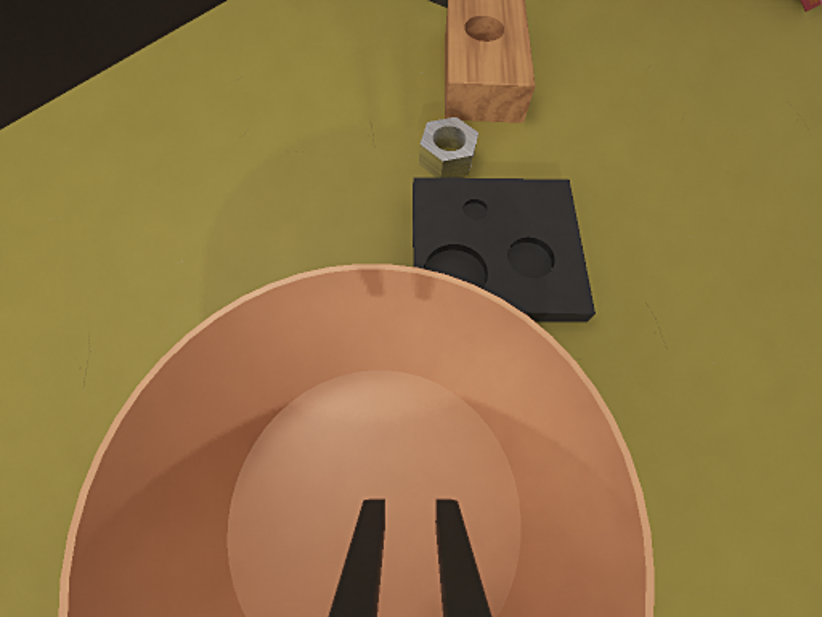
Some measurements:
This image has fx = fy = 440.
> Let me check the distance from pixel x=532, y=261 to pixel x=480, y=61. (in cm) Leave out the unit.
14
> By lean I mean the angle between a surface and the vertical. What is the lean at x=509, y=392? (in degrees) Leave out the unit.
19
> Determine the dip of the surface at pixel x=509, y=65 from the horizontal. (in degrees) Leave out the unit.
0
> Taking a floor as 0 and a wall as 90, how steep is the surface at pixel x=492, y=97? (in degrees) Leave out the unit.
90
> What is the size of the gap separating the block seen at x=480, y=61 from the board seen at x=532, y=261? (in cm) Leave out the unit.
6
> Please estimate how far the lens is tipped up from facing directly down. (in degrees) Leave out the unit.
25
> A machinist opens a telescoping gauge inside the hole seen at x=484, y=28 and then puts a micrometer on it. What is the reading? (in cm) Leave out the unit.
3
